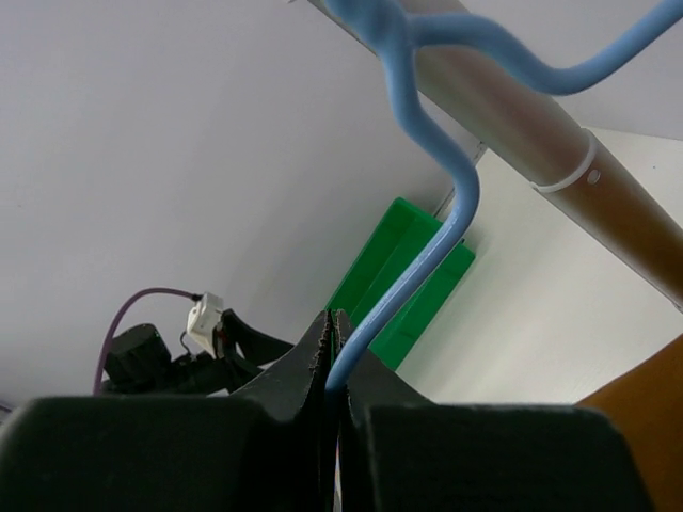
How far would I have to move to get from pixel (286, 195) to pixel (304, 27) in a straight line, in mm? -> 292 mm
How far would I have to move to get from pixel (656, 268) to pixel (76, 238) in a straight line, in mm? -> 833 mm
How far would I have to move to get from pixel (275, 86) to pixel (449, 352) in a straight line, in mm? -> 529 mm
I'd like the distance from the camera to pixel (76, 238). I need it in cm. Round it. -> 74 cm
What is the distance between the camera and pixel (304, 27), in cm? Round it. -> 70 cm
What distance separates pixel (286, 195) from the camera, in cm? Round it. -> 81 cm
